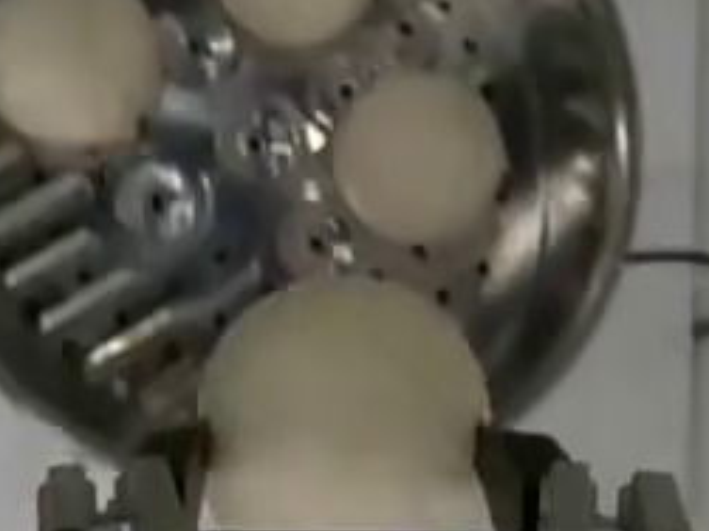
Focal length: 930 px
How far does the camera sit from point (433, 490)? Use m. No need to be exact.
I'd say 0.22 meters.
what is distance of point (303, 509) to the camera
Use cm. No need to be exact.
It's 22 centimeters away.
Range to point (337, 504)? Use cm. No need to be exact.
Around 22 centimeters.
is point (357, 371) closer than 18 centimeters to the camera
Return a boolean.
false
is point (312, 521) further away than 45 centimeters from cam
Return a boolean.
false
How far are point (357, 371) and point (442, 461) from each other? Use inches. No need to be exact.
Around 1 inch.
